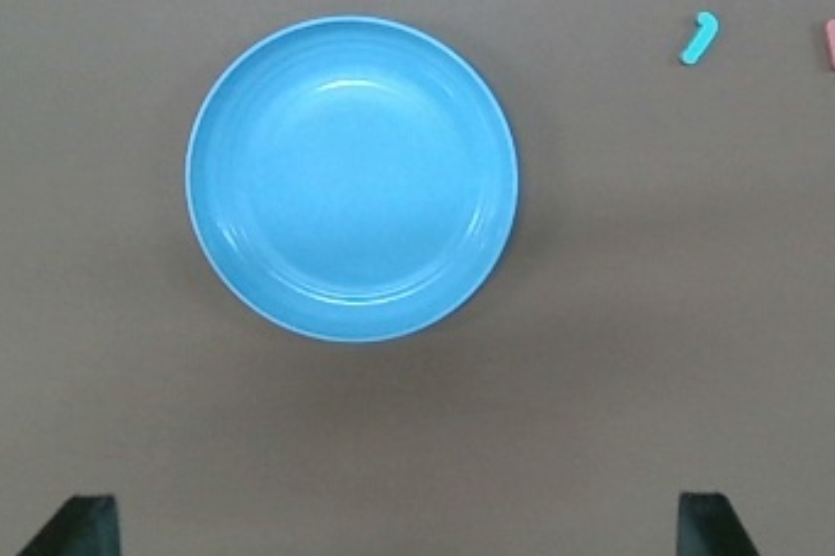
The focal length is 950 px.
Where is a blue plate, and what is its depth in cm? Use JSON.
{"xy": [352, 164], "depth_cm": 58.2}
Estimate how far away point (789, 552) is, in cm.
62.9
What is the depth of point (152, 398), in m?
0.606
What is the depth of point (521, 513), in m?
0.621
